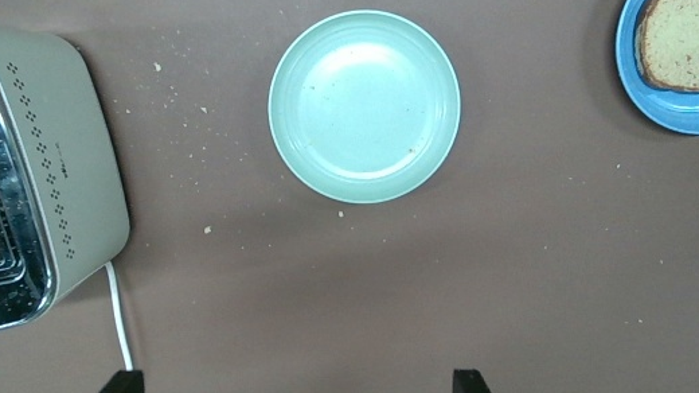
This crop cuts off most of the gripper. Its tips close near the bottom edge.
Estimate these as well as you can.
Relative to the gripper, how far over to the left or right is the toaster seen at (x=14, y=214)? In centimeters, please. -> Left by 23.7 centimeters
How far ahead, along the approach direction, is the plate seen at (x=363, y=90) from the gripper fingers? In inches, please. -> 15.8 inches
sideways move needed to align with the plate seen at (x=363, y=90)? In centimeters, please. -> Right by 4.1 centimeters
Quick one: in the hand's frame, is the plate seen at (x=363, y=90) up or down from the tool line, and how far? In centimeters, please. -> Up by 12.6 centimeters
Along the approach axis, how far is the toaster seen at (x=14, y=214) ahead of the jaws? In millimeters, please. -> 237 millimeters
